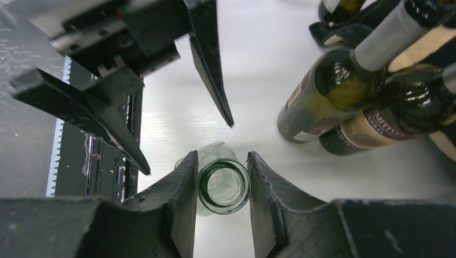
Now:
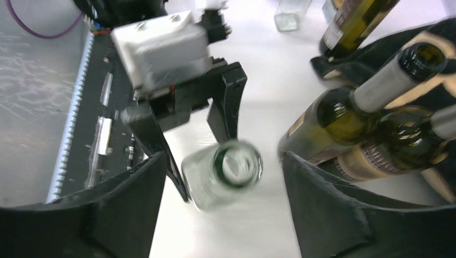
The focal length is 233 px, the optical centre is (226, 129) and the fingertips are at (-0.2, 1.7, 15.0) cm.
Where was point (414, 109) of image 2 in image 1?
[423, 66]
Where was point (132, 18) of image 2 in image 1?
out of view
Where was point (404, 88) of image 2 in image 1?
[413, 36]
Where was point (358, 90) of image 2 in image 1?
[360, 46]
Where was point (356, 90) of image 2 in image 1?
[357, 48]
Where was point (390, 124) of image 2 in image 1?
[396, 85]
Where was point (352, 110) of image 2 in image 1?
[353, 71]
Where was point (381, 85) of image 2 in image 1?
[386, 36]
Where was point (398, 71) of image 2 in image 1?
[406, 16]
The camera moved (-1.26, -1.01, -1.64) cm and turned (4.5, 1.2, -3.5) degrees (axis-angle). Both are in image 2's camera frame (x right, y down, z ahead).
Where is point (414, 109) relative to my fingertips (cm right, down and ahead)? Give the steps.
In image 1: (423, 66)
Lens distortion: small
With the camera's turn undone = (423, 66) rotated by (-4.5, -1.2, 3.5) degrees = (415, 98)
Disparity in y = 98 - 109 = -11 px
Pixels from centre = 98 - 129 = -31 px
Depth = (focal length · move down - pixels from centre · move ahead) / disparity = (233 · (-1.01) - (-31) · (-1.64)) / (-11) = (-235.33 - 50.84) / (-11) = -286.17 / (-11) = 26.0 cm
Right of the camera ≈ 21.2 cm
Down from the camera ≈ -2.3 cm
From the fingertips = (right, down, depth) - fingertips = (21.2, -2.3, 26.0) - (-0.2, 1.7, 15.0) = (21.4, -4.0, 11.0) cm
Between the fingers? no
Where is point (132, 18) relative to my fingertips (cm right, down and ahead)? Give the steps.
In image 1: out of view, so can't triangulate
Depth ≈ 18.9 cm
Right of the camera ≈ -7.8 cm
Down from the camera ≈ -9.2 cm
From the fingertips = (right, down, depth) - fingertips = (-7.8, -9.2, 18.9) - (-0.2, 1.7, 15.0) = (-7.6, -10.9, 3.9) cm
Between the fingers? no
